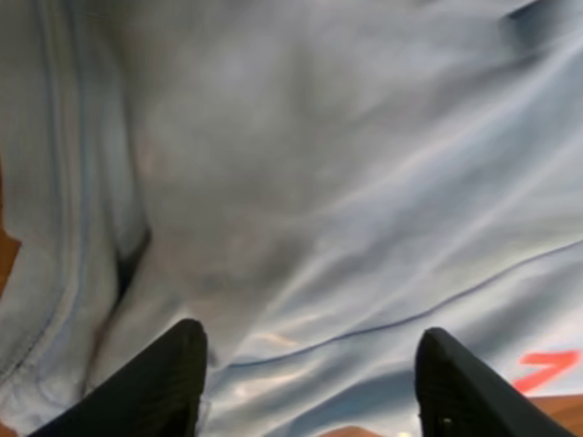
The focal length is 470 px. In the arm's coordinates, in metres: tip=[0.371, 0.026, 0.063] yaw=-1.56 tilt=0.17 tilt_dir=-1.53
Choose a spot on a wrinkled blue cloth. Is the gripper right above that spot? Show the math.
Wrinkled blue cloth: pixel (355, 135)
Where the gripper would land: (278, 191)
Gap right in the image ≈ 0.025 m
Gap up in the image ≈ 0.018 m
Image right, in the arm's axes = (cos(yaw), sin(yaw)) = (cos(-1.56), sin(-1.56)) = (0.011, -1.000)
Image up, in the arm's axes = (-sin(yaw), cos(yaw)) = (1.000, 0.011)
Move = gap right × image right + gap up × image up = 0.025 × (0.011, -1.000) + 0.018 × (1.000, 0.011) = (0.018, -0.025) m
Target = tip + move = (0.371, 0.026) + (0.018, -0.025) = (0.389, 0.001) m
Length of the move = √(0.018² + (-0.025)²) = 0.031 m
Lined up (within 0.02 m)? 0.031 ≥ 0.02, so no
